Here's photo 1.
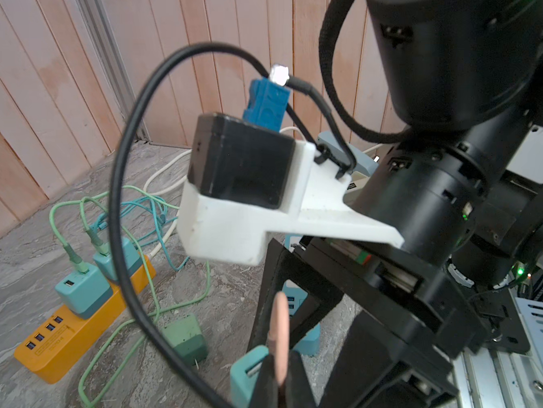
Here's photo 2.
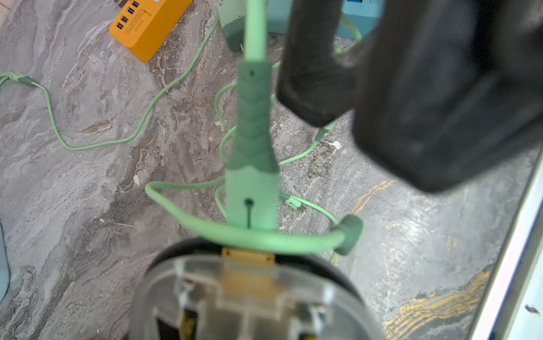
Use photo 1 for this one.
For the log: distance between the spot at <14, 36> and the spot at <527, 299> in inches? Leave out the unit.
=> 35.1
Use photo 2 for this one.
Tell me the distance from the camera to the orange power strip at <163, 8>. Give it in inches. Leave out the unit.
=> 9.9
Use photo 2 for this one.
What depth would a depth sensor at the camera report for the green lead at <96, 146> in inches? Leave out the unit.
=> 10.5
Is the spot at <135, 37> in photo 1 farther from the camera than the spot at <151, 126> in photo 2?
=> Yep
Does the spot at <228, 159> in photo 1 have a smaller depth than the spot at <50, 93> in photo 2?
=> Yep
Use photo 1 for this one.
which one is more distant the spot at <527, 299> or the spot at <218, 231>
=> spot at <527, 299>
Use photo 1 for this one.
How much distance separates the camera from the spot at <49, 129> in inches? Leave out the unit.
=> 22.6
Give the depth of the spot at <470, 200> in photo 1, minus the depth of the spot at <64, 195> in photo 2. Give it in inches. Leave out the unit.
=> -5.4
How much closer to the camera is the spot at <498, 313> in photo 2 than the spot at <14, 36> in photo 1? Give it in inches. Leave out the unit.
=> 11.8
